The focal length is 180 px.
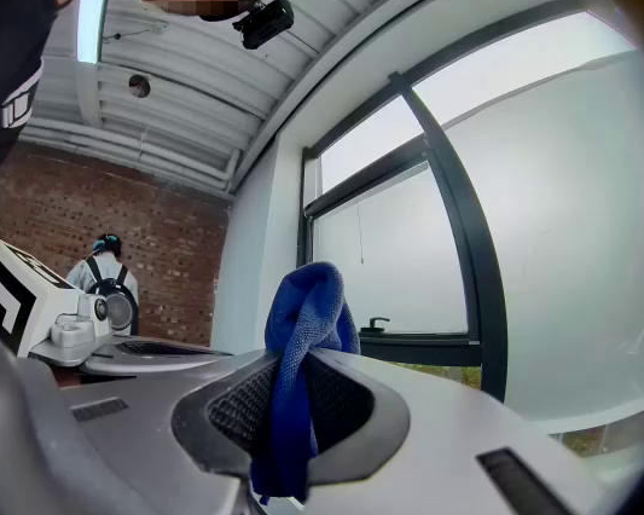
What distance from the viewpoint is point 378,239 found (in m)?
0.923

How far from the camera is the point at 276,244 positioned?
3.757ft

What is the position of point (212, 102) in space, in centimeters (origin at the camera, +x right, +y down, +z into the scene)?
(-102.1, -155.2, 126.2)

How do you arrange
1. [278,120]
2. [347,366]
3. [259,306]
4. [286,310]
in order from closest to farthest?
[347,366]
[286,310]
[259,306]
[278,120]

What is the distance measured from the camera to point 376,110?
3.581 ft

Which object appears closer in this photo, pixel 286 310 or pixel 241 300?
pixel 286 310

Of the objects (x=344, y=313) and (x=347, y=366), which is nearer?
(x=347, y=366)

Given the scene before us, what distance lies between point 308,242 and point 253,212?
601mm

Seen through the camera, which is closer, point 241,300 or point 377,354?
point 377,354

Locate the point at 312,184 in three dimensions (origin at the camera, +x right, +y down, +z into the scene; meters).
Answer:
(-0.072, -0.613, 1.464)

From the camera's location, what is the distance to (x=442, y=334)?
58.5cm

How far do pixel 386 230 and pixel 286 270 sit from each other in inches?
25.13

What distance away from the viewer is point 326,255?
117.1 centimetres

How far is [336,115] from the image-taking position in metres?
1.281

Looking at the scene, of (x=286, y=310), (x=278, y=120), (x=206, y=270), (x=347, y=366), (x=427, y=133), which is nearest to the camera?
(x=347, y=366)

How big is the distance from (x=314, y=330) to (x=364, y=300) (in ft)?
2.781

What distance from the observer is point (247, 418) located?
62mm

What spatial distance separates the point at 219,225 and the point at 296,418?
2.460 metres

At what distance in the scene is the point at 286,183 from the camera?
1346 millimetres

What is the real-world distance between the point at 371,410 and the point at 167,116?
2554mm

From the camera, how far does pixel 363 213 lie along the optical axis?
103.2cm

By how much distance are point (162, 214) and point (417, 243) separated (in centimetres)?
248.7

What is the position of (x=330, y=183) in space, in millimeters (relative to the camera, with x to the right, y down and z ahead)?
(71, -555, 1313)
